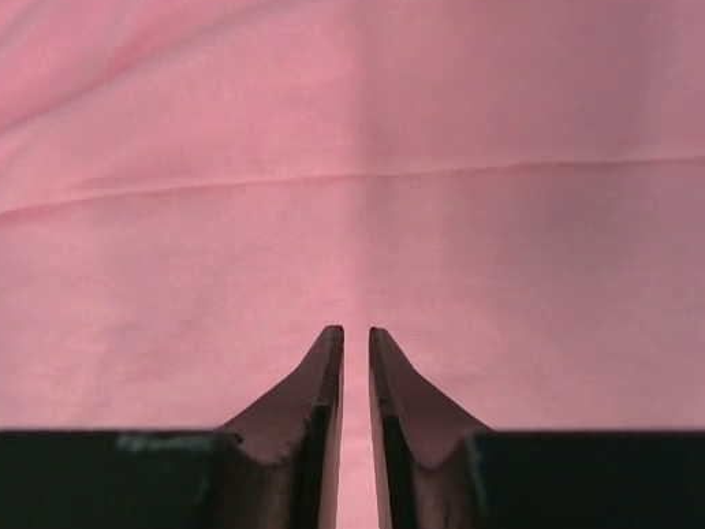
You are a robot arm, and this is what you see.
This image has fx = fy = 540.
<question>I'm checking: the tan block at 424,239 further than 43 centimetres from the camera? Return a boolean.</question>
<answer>not in the image</answer>
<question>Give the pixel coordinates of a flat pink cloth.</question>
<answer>355,142</answer>
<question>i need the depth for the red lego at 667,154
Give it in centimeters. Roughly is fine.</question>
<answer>red lego not visible</answer>
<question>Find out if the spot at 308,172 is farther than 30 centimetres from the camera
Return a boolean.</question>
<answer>false</answer>
